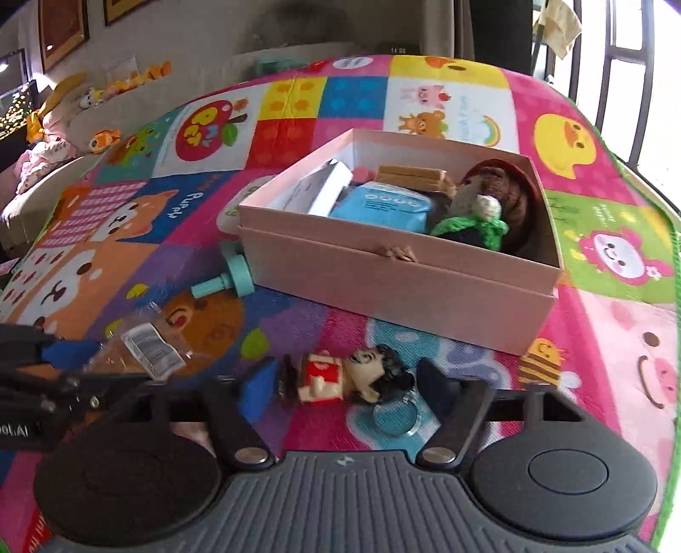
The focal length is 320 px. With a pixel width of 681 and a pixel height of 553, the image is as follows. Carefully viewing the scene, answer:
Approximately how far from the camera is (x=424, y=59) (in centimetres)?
44.8

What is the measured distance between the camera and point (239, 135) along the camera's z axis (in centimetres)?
44.7

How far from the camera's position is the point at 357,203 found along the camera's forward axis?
216 millimetres

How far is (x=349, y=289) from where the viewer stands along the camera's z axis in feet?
0.65

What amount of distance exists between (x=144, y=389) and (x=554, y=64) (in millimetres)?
4000

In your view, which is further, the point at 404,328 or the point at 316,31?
the point at 316,31

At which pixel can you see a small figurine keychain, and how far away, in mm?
(349, 377), 147 mm

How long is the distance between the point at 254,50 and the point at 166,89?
17.38 inches

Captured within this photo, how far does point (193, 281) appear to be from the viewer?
0.807ft

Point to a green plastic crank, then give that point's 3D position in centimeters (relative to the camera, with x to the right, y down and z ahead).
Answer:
[232, 277], at (-7.8, -0.7, 21.1)

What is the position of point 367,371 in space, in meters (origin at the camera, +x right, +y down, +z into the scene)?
(0.010, 0.036, 0.133)

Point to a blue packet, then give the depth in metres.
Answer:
(383, 206), 0.216 metres

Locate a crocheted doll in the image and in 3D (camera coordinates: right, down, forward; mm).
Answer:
[490, 213], at (84, -43, 167)

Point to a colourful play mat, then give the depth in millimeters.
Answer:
(617, 255), 251 millimeters

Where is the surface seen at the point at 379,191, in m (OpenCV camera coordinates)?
(0.026, -0.075, 0.236)

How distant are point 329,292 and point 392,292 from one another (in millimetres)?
44

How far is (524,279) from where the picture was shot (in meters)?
0.14

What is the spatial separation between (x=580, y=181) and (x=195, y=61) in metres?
1.60

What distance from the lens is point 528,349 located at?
169 millimetres

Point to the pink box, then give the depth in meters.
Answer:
[383,289], 0.187 meters

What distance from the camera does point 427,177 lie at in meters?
0.26

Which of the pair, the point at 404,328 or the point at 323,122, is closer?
the point at 404,328
